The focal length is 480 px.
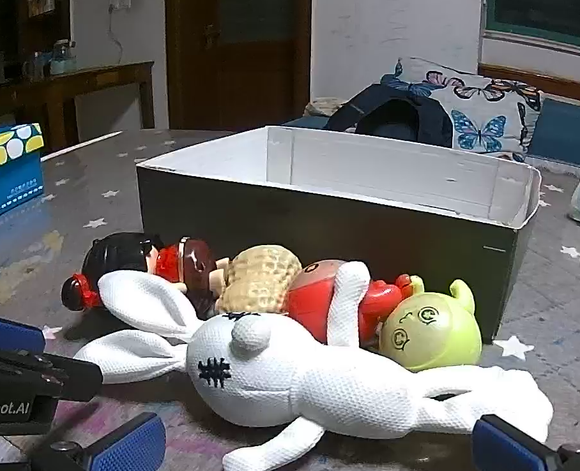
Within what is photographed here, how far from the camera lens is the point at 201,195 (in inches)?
12.86

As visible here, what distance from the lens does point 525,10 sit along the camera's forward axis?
6.902ft

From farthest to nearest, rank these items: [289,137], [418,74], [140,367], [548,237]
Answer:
[418,74] > [289,137] > [548,237] > [140,367]

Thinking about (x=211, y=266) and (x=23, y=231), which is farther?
(x=23, y=231)

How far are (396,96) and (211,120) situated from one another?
1501 mm

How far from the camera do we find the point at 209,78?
2.603m

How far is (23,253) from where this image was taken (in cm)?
38.8

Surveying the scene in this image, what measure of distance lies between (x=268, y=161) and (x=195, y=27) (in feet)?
7.398

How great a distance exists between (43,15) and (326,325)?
357.6 cm

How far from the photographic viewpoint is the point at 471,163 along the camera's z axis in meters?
0.404

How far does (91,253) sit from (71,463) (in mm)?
222

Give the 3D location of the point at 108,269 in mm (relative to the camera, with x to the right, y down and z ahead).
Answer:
(-108, 17, 270)

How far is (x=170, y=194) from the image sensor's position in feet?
1.137

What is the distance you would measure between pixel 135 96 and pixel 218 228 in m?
2.530

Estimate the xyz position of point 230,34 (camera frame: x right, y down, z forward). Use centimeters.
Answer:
(-33.7, -113.4, 248.9)

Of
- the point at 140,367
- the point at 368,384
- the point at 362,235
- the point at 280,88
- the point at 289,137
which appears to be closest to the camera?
the point at 368,384

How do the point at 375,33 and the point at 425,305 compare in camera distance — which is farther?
the point at 375,33

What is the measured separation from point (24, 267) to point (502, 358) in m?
0.368

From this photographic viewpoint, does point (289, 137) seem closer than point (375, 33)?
Yes

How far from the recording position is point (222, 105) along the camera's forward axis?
2.607 metres

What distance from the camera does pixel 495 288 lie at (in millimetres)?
240

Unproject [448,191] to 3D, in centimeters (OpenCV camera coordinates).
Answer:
(14.5, -4.4, 42.3)

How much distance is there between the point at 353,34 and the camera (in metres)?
2.034
